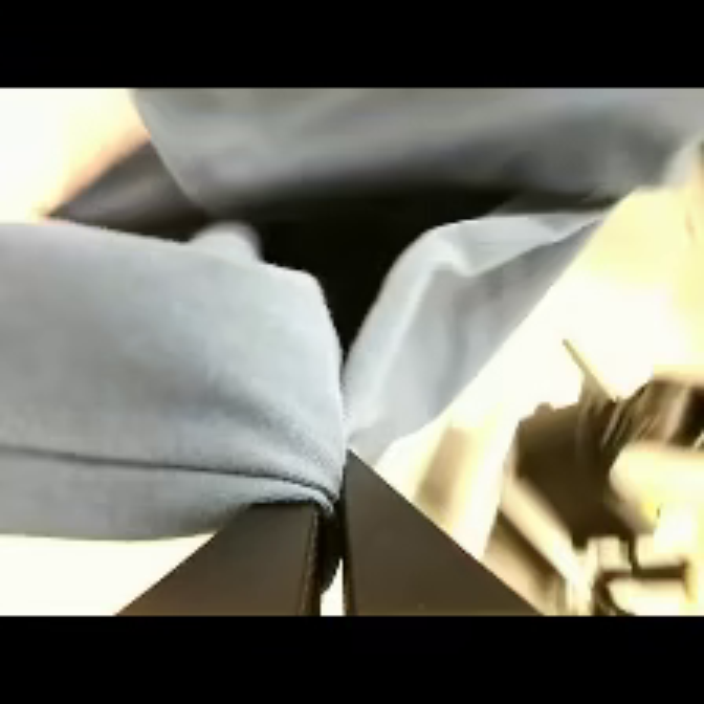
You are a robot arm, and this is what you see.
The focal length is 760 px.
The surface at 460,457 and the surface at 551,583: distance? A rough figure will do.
0.15 meters
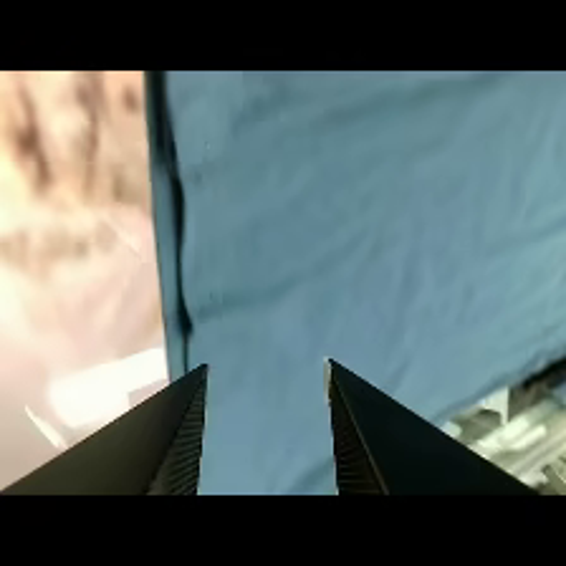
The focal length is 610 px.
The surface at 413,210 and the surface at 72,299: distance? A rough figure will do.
0.18 meters
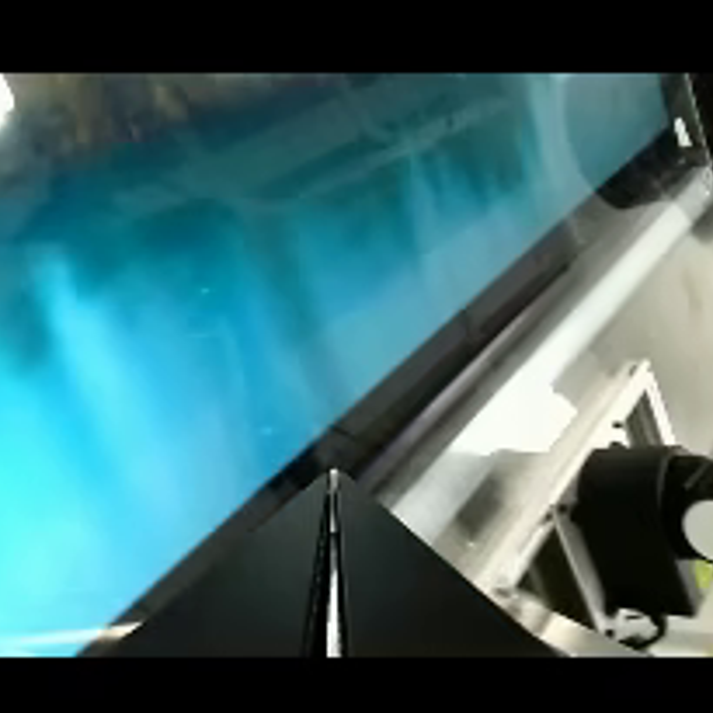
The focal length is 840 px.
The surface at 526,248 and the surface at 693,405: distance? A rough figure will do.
0.35 meters
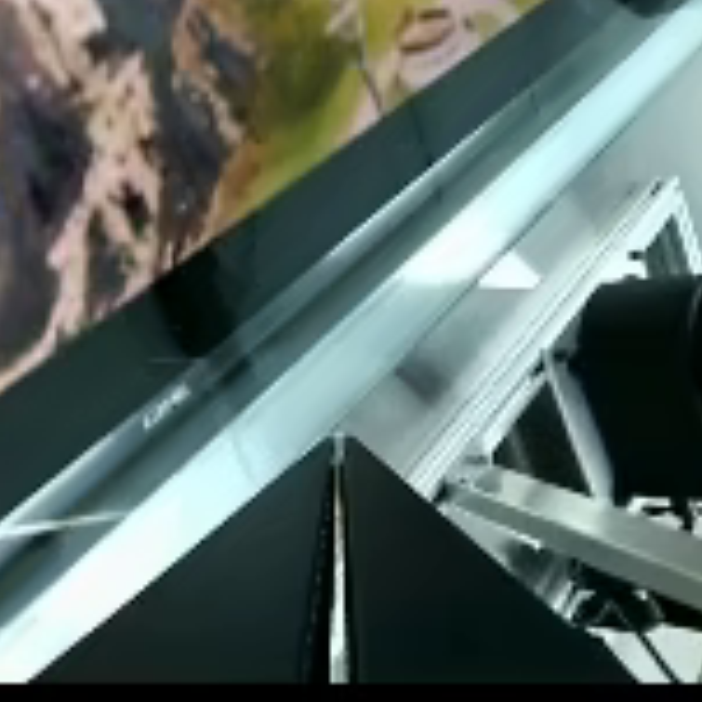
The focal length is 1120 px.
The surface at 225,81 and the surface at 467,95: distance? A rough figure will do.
0.20 meters
